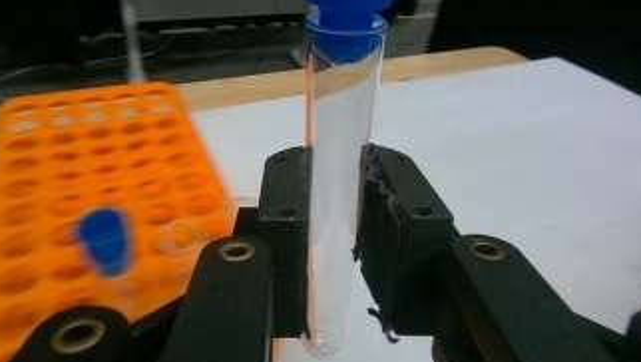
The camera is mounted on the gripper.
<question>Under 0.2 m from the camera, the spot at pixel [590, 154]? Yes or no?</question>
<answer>No.</answer>
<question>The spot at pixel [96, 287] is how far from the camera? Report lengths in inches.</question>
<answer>Approx. 7.5 in.</answer>
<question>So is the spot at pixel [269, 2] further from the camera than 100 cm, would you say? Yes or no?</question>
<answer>Yes.</answer>
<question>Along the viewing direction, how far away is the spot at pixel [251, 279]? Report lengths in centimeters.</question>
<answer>Approx. 6.5 cm.</answer>
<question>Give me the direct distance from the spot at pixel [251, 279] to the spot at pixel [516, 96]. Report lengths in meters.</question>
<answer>Approx. 0.527 m.</answer>
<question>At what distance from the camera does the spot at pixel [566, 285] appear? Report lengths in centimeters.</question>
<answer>Approx. 29.6 cm.</answer>
